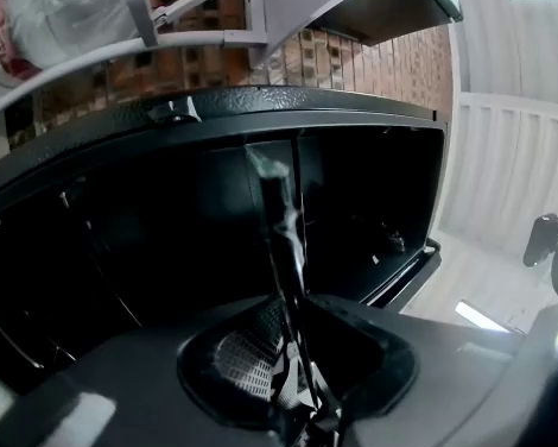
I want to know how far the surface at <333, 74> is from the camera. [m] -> 0.490 m
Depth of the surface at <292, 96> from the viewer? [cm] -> 12.0 cm
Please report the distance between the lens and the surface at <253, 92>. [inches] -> 4.3 in
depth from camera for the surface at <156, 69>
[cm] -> 30.8 cm
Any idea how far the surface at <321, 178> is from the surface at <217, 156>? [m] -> 0.323 m
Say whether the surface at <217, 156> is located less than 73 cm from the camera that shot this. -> Yes
